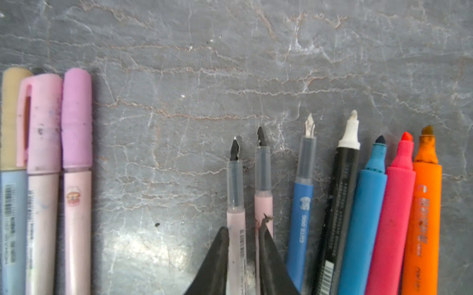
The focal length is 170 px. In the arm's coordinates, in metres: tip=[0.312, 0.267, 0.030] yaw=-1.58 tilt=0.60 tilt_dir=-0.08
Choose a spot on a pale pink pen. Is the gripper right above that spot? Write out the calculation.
Pale pink pen: at (234, 204)
Spot straight below the gripper: (240, 232)
Offset right in the image ≈ -0.004 m
Offset up in the image ≈ 0.015 m
Image right, in the arm's axes = (cos(yaw), sin(yaw)) = (cos(-1.58), sin(-1.58)) = (-0.009, -1.000)
Image up, in the arm's axes = (-sin(yaw), cos(yaw)) = (1.000, -0.009)
Move = offset right × image right + offset up × image up = -0.004 × (-0.009, -1.000) + 0.015 × (1.000, -0.009) = (0.015, 0.004) m
Goal = tip + move = (0.312, 0.267) + (0.015, 0.004) = (0.327, 0.271) m
Distance to move = √(0.015² + 0.004²) = 0.016 m
Lined up (within 0.02 m)? 0.016 < 0.02, so yes
